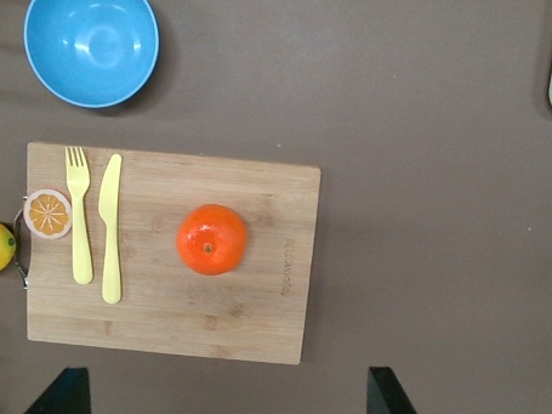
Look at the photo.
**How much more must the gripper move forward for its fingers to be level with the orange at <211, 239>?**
~312 millimetres

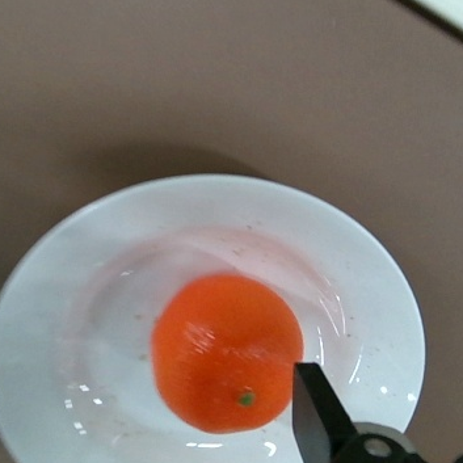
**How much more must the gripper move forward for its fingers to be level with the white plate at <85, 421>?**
~121 millimetres

